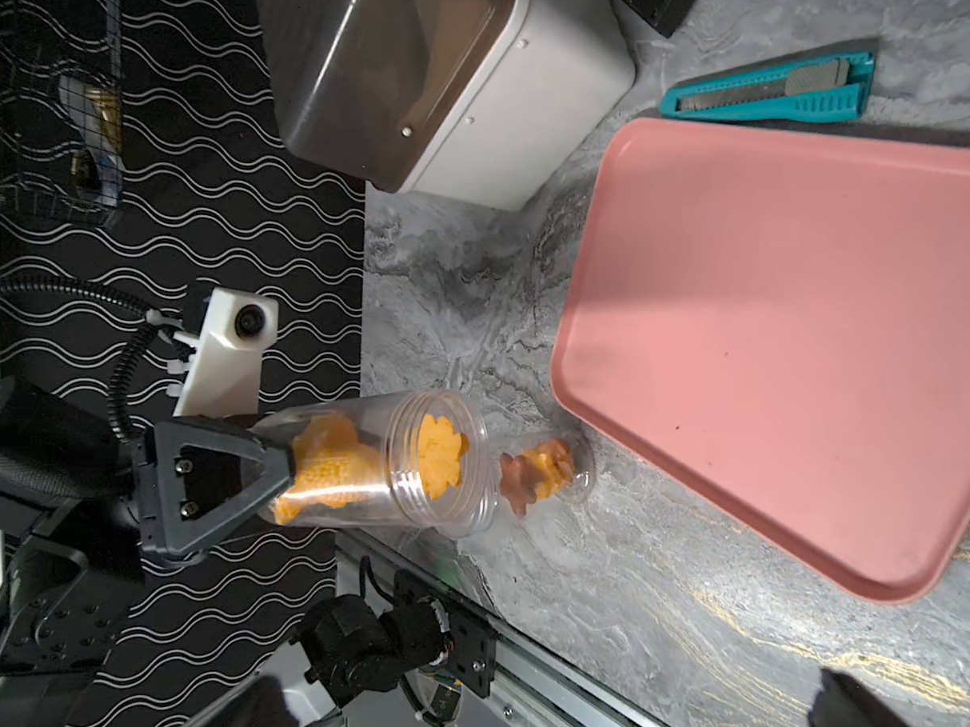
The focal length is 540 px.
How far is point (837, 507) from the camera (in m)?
0.315
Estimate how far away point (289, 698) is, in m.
0.482
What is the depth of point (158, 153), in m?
0.651
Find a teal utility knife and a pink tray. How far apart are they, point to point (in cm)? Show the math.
Teal utility knife: at (812, 88), depth ≈ 31.0 cm
Pink tray: at (828, 298), depth ≈ 31.7 cm
Offset across the image ≈ 11.3 cm
Depth offset = 31.7 − 31.0 = 0.7 cm
Straight-line distance = √(offset across the image² + depth offset²) = √(11.3² + 0.7²) = 11.3 cm
